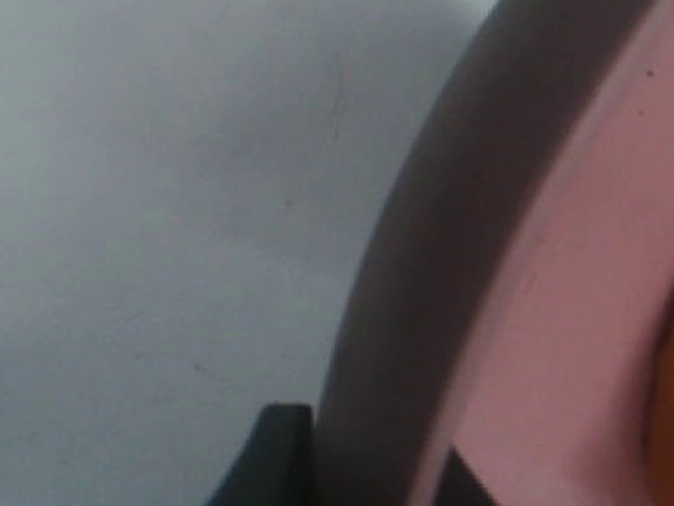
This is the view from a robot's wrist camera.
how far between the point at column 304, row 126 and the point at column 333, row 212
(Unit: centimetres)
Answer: 3.5 cm
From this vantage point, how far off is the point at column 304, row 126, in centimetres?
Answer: 28.4 cm
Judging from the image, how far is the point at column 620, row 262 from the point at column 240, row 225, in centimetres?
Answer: 16.3 cm
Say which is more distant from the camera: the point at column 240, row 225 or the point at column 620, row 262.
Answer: the point at column 240, row 225
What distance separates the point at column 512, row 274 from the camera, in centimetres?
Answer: 7.8 cm
